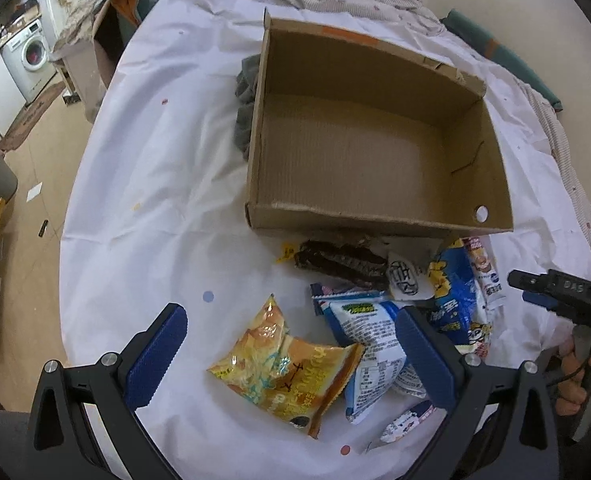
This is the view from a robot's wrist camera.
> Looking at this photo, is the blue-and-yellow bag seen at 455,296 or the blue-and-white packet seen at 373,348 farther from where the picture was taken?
The blue-and-yellow bag is the farther one.
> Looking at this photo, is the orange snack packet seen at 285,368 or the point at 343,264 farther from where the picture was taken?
The point at 343,264 is the farther one.
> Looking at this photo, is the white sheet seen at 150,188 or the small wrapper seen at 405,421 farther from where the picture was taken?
The white sheet is the farther one.
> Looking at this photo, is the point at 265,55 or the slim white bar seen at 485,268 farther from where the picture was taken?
The slim white bar seen at 485,268 is the farther one.
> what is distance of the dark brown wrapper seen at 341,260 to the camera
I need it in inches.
Close to 8.8in.
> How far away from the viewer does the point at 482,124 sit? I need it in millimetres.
That's 222mm.
